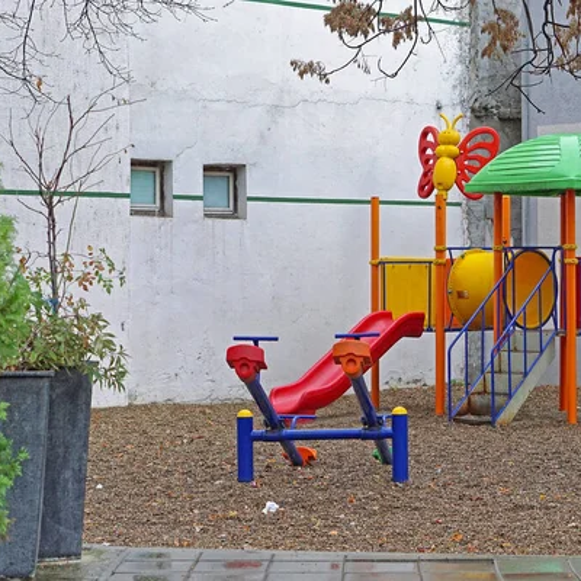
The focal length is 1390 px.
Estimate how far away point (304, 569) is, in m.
6.395
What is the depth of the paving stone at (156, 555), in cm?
669.5
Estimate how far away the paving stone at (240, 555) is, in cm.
665.2
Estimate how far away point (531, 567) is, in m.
6.484
